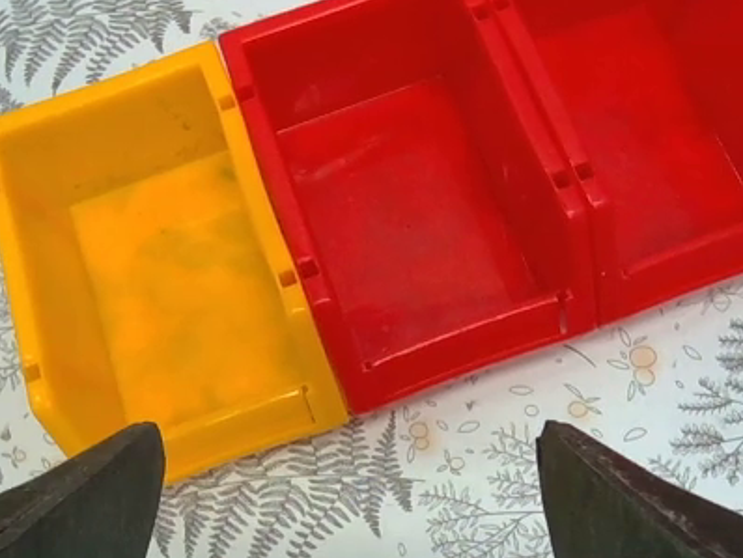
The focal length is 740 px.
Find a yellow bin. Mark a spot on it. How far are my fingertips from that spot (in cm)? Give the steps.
Where the fingertips would meet: pixel (348, 442), depth ≈ 14.9 cm
Yellow bin: pixel (152, 258), depth ≈ 39.2 cm
Ahead = object depth - fingertip depth = 39.2 - 14.9 = 24.3 cm
Right of the fingertips ≈ -10.7 cm
Down from the fingertips ≈ -6.7 cm
Straight-line distance = sqrt(ahead^2 + right^2 + down^2) = sqrt(24.3^2 + (-10.7)^2 + (-6.7)^2) = 27.4 cm
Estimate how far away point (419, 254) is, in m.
0.38
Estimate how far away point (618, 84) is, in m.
0.40
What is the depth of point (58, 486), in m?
0.11
